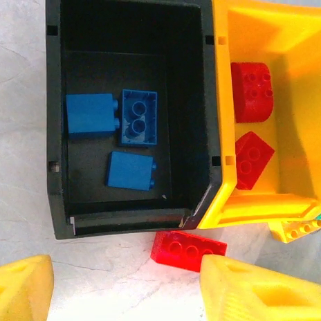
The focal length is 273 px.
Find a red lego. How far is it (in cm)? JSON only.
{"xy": [187, 249], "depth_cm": 24.5}
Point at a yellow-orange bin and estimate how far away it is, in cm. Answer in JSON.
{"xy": [315, 131], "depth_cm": 24.2}
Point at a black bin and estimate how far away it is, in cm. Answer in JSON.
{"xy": [63, 138], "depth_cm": 19.0}
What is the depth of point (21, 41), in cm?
24.9
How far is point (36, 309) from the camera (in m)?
0.077
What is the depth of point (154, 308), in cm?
25.8
